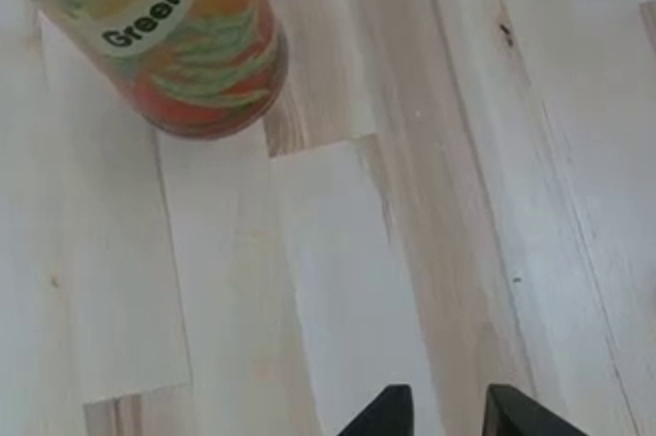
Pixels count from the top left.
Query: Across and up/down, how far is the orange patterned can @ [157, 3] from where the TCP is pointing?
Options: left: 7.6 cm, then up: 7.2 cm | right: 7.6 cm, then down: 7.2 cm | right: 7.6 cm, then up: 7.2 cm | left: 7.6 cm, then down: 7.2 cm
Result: left: 7.6 cm, then up: 7.2 cm
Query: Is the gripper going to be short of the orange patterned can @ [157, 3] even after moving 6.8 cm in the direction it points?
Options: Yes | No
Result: Yes
